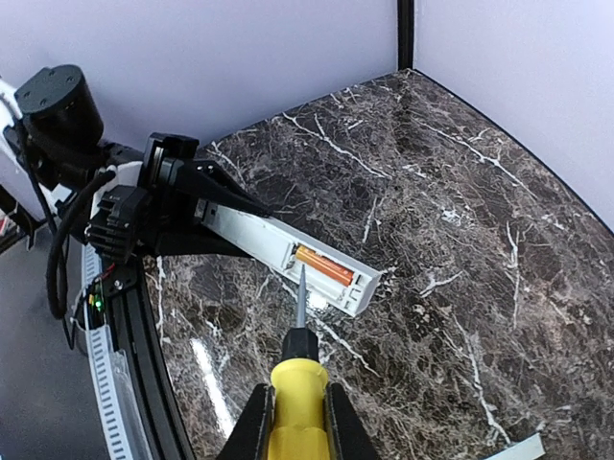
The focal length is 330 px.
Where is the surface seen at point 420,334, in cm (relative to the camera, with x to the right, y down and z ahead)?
(14.9, 12.6, 36.7)

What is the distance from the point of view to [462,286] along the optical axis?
39.2 centimetres

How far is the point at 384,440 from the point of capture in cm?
30.4

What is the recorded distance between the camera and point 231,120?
0.68 m

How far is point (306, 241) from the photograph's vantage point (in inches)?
8.75

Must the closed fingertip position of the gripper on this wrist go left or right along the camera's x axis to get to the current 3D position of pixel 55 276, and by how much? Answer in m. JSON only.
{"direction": "left", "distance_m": 0.138}

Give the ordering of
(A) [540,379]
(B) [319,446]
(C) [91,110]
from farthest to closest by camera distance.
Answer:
(A) [540,379] > (C) [91,110] > (B) [319,446]

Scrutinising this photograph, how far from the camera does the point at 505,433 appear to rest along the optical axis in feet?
0.90

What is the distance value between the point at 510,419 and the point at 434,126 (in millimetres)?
514

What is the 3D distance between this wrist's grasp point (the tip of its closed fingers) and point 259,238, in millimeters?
153

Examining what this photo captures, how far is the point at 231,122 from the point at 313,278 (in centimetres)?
56.4

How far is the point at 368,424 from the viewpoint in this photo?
318 mm

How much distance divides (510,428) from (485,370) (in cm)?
8.1

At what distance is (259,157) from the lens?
1.957 ft

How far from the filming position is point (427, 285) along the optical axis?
40.2 centimetres

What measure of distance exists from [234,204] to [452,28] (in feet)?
2.12

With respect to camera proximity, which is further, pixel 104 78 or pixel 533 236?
pixel 104 78

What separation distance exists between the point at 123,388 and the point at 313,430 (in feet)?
1.41

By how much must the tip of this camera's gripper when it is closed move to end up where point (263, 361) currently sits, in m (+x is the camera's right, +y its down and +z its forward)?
(-0.043, 0.108, 0.287)

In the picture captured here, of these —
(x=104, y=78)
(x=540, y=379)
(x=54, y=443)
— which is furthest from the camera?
(x=104, y=78)

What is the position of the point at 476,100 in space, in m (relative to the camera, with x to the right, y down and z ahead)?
(0.388, -0.285, 0.605)

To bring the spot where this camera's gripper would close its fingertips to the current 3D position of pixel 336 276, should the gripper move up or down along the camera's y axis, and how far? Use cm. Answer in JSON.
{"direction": "up", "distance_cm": 2.3}

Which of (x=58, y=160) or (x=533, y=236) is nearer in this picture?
(x=58, y=160)

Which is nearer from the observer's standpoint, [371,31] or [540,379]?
[540,379]

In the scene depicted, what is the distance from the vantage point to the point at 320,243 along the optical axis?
0.732 feet

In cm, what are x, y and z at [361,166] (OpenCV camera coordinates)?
(10.7, -10.9, 54.2)
